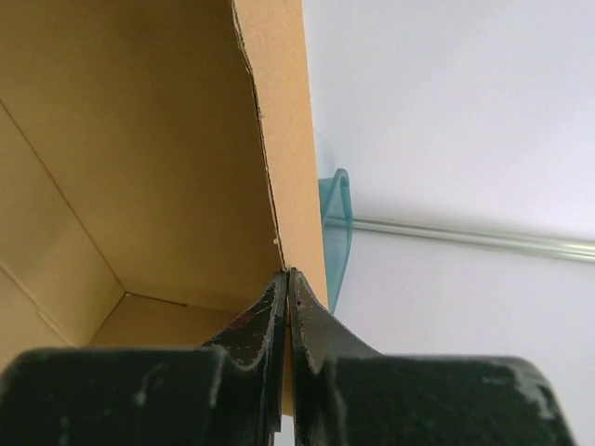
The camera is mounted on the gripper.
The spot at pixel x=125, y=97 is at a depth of 19.3 centimeters.
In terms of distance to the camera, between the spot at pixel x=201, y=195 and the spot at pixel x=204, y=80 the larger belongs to the spot at pixel x=201, y=195.
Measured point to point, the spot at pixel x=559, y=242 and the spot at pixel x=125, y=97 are 82.7 centimeters apart.
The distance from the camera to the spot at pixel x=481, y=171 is 67.8 centimeters.
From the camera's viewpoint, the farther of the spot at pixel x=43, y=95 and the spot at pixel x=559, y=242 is the spot at pixel x=559, y=242.
